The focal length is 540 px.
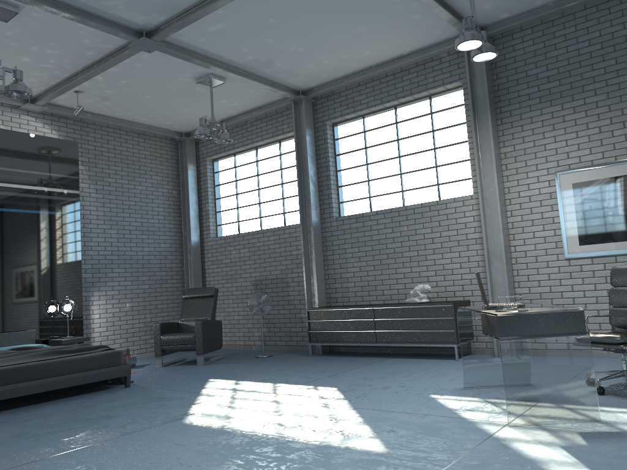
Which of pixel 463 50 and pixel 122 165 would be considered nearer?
pixel 463 50

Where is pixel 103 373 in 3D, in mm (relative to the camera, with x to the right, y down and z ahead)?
(-2275, 1505, 5891)

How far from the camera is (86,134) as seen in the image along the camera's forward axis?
8.79 meters

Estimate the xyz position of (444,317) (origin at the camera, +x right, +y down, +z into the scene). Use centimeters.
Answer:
(158, 99, 652)

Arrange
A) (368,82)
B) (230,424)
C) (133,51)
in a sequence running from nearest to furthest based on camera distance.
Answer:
(230,424) → (133,51) → (368,82)

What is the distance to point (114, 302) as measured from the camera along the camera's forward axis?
8.84 meters

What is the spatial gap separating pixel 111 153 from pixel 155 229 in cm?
150

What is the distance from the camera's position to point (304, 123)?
827cm

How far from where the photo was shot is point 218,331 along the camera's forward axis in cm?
815

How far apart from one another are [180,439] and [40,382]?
241 cm

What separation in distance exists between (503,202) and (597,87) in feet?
5.24

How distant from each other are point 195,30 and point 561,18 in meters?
4.24

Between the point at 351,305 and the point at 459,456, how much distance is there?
497 centimetres

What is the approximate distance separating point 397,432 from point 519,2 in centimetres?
500

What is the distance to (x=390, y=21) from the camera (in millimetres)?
6334

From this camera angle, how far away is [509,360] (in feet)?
11.6

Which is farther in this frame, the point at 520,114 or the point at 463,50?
the point at 520,114

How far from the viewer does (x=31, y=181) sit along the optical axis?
787 cm

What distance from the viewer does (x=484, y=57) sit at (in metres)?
5.48

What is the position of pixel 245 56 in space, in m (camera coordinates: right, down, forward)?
(-0.87, -2.31, 7.01)

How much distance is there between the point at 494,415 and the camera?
3.80 metres

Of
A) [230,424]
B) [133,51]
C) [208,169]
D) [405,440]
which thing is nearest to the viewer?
[405,440]

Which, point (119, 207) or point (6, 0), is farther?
point (119, 207)
